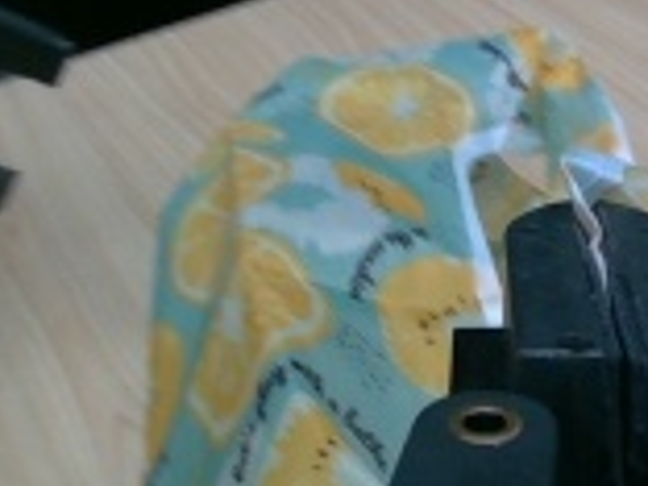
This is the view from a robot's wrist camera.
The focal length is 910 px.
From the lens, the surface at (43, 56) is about 42 cm away.
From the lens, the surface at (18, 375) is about 42 cm away.
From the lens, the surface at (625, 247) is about 10 cm away.
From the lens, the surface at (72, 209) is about 50 cm away.
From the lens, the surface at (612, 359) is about 8 cm away.
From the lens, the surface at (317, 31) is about 60 cm away.
